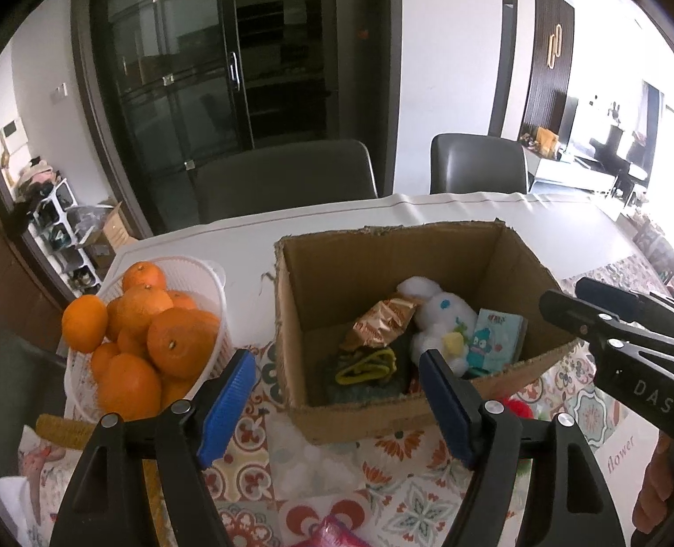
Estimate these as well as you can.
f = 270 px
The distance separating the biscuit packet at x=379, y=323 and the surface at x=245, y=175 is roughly 42.1 cm.
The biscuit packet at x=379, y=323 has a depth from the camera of 23.8 cm.
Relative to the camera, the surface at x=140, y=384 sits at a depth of 18.1 cm.
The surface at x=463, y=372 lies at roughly 23.8 cm from the camera.
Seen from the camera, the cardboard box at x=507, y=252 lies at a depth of 24.7 cm.
